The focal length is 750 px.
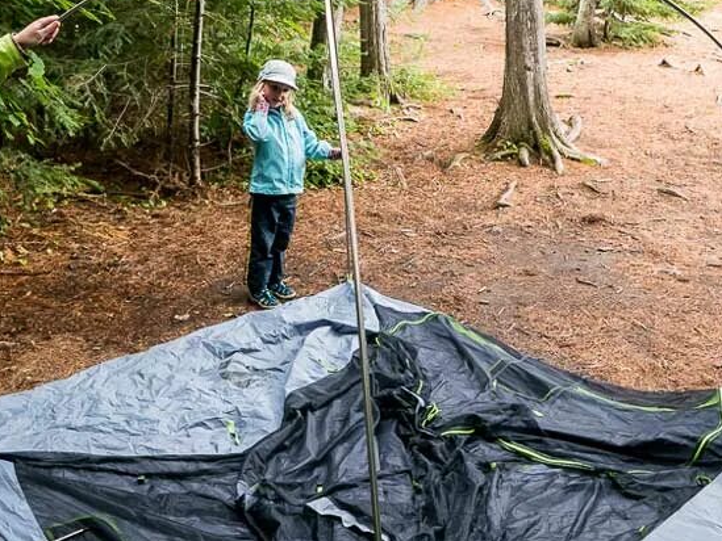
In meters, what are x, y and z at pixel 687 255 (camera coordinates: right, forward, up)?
(2.26, 5.33, 0.12)

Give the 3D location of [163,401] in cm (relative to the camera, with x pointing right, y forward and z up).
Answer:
(-87, 333, -57)

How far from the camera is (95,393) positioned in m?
3.33

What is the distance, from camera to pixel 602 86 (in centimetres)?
957

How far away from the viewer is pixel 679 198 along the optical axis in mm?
6383

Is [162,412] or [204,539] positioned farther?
[162,412]

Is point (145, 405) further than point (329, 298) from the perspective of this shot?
No

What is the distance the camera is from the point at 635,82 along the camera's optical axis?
981cm

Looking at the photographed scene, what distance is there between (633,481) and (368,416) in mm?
1549

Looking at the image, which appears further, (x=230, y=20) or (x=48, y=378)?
(x=230, y=20)

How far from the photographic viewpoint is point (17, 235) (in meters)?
5.20

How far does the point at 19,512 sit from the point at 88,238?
309 centimetres

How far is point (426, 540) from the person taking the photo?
8.54 feet

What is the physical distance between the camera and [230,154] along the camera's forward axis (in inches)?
261

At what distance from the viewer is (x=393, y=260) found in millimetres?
5229

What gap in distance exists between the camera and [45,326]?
162 inches

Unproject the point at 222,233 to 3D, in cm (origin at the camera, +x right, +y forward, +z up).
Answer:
(-103, 556, 28)

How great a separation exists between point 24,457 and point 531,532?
1.86 meters

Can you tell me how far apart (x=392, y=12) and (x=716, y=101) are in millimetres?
4978

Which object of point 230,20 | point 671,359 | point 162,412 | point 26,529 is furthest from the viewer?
point 230,20

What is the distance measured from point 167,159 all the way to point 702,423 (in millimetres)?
4746

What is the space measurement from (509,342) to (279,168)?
1.57 metres

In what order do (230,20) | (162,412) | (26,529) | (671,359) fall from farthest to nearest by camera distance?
(230,20) → (671,359) → (162,412) → (26,529)
